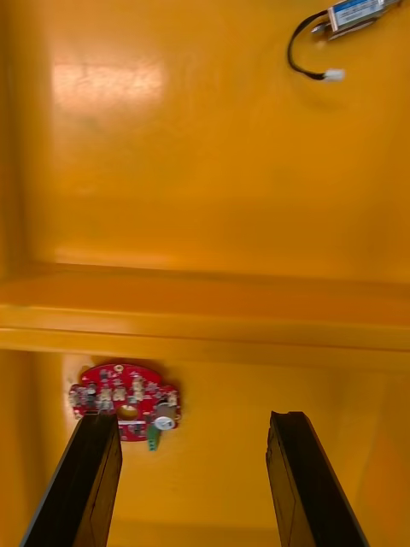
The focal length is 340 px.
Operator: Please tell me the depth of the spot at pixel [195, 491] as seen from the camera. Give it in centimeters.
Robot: 31.9cm.
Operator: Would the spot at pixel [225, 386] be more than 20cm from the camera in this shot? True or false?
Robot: True.
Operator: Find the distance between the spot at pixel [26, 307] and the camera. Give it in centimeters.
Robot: 19.5cm.
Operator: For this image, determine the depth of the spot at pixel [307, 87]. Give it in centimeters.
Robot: 21.5cm.
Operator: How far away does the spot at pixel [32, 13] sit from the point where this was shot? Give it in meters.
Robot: 0.205m.
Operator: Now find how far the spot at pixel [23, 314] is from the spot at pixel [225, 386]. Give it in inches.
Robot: 6.6in.
